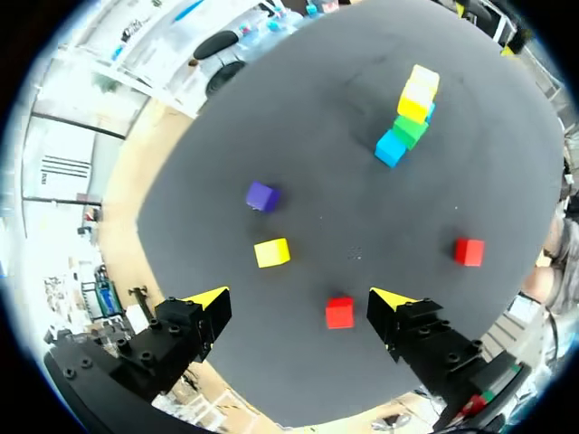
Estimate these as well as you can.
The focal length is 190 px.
### What does the yellow cube at column 272, row 252 measure across? (in centimeters)
4.3 centimeters

### How far is the purple cube at column 261, row 195 to the yellow cube at column 272, row 252? (in centimeters)
7.3 centimeters

